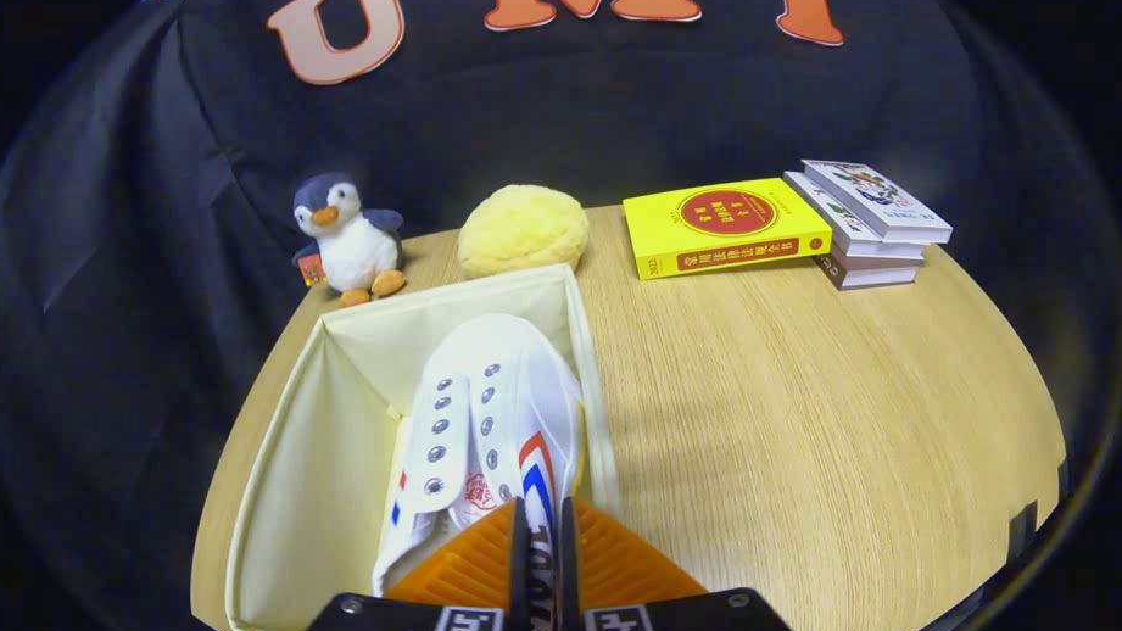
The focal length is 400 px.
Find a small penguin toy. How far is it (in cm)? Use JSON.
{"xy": [353, 232], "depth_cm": 52.0}
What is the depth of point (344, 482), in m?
0.260
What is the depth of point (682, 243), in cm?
45.4
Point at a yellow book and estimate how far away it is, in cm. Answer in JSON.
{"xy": [732, 223], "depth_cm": 45.0}
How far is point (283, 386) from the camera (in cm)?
46.5
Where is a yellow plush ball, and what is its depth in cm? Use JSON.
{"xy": [526, 225], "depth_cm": 43.8}
